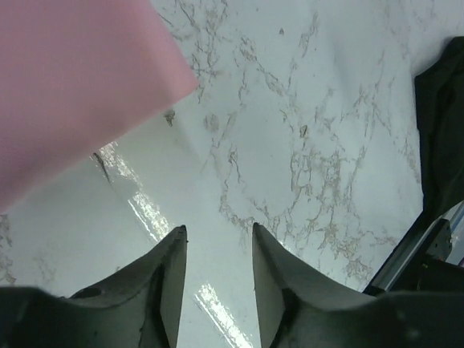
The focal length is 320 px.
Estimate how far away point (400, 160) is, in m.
0.385
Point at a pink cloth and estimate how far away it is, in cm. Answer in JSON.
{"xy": [61, 75], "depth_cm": 13.9}
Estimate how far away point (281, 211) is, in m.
0.275
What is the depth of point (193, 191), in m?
0.221
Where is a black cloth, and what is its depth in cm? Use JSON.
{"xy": [445, 87], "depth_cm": 37.0}
